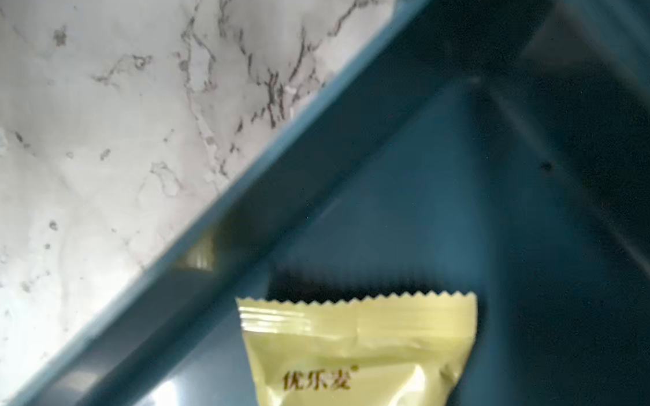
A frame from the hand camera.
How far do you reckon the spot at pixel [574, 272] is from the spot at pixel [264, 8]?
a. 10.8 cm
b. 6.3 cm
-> a
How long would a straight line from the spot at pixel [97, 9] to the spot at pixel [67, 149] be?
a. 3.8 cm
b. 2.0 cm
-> a
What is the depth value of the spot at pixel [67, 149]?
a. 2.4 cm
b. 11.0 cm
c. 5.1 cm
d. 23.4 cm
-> b
